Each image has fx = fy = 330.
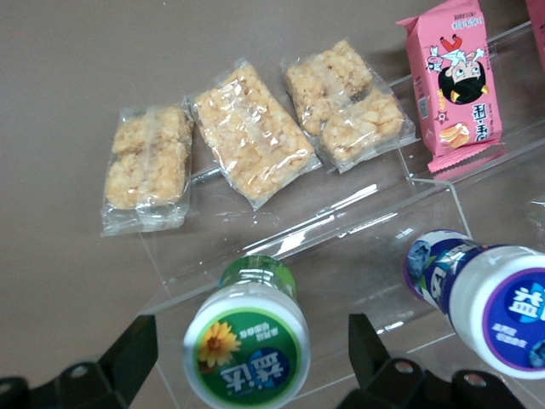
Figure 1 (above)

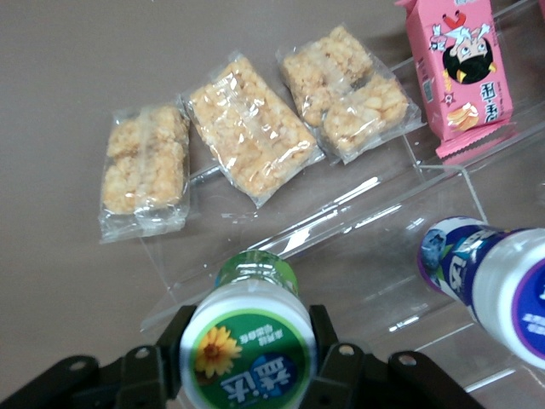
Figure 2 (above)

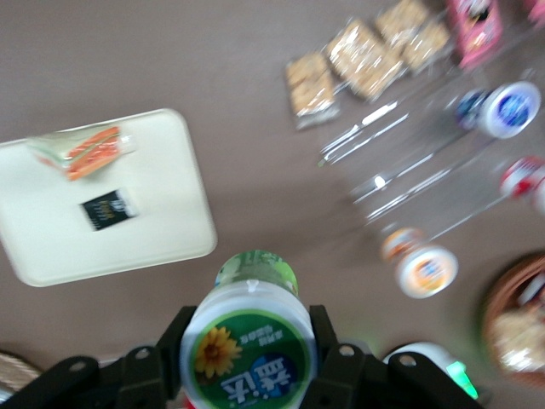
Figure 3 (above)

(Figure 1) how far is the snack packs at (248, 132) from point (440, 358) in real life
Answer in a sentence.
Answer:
The real-world distance between point (440, 358) and the snack packs at (248, 132) is approximately 27.7 centimeters.
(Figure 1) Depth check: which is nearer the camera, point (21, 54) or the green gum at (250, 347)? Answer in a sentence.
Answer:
Between point (21, 54) and the green gum at (250, 347), the one more in the foreground is the green gum at (250, 347).
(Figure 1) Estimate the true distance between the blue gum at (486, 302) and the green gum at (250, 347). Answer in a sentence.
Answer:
distance from the blue gum at (486, 302) to the green gum at (250, 347) is roughly 10.0 centimeters
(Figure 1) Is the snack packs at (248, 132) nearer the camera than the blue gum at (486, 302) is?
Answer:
No
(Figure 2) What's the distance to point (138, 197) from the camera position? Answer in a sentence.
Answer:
Point (138, 197) sits 24.1 centimeters from the camera.
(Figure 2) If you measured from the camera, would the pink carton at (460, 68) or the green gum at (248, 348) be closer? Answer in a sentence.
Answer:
Weighing the pink carton at (460, 68) against the green gum at (248, 348) for camera distance, the nearer is the green gum.
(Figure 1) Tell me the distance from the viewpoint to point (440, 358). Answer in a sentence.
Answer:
Point (440, 358) sits 31.1 centimeters from the camera.
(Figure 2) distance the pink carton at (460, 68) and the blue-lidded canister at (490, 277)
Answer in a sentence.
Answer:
The distance of the pink carton at (460, 68) from the blue-lidded canister at (490, 277) is about 15.4 centimeters.
